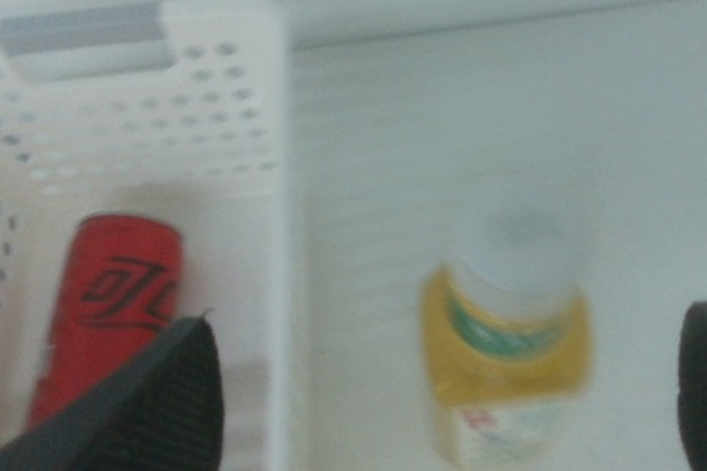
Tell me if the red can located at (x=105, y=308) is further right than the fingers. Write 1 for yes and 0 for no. 0
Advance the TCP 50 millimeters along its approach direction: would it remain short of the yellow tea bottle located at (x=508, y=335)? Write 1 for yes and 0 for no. 1
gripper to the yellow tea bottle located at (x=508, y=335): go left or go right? Right, no doubt.
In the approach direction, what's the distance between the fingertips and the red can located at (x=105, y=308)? Something like 207 millimeters.
